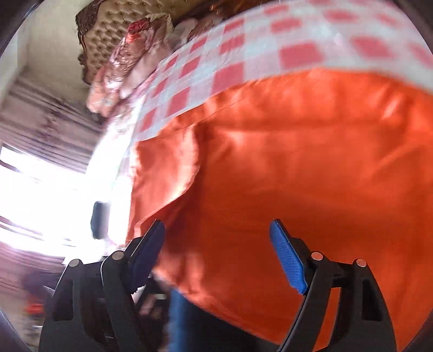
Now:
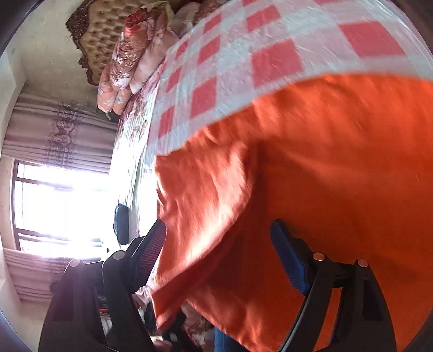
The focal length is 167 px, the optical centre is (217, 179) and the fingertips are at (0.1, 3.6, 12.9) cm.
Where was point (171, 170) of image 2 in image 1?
[147, 148]
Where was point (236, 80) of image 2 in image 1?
[202, 90]
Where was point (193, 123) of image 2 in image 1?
[168, 118]
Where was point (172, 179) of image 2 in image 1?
[146, 156]
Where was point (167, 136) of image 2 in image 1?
[147, 129]
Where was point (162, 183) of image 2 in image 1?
[138, 159]
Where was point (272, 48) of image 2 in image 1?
[229, 68]
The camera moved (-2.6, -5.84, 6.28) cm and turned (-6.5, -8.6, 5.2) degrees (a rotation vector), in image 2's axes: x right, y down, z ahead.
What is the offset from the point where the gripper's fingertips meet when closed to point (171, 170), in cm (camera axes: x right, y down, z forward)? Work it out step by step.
Match in image 1: (147, 148)
Lens distortion: small
Corrected for the turn = (147, 148) rotated by (6.5, 8.6, -5.2) degrees = (170, 135)
Shift in y = 135 - 170 = -35 px
Pixels from centre = 135 - 179 = -44 px
Depth = (focal length · move down - pixels from centre · move ahead) / shift = (167 · (-5.84) - (-44) · 6.28) / (-35) = (-975.28 - (-276.32)) / (-35) = -698.96 / (-35) = 20.0 cm
Right of the camera ≈ -5.7 cm
Down from the camera ≈ -1.2 cm
From the fingertips = (right, down, depth) - fingertips = (-5.7, -1.2, 20.0) - (0.1, 3.6, 12.9) = (-5.8, -4.8, 7.1) cm
Is that point where the fingertips would close? no
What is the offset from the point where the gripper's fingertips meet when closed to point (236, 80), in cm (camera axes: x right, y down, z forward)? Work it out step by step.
Match in image 1: (202, 90)
Lens distortion: too large to triangulate
Depth ≈ 16.3 cm
Right of the camera ≈ 2.2 cm
Down from the camera ≈ -11.2 cm
From the fingertips = (right, down, depth) - fingertips = (2.2, -11.2, 16.3) - (0.1, 3.6, 12.9) = (2.1, -14.8, 3.4) cm
Is that point where the fingertips would close? no
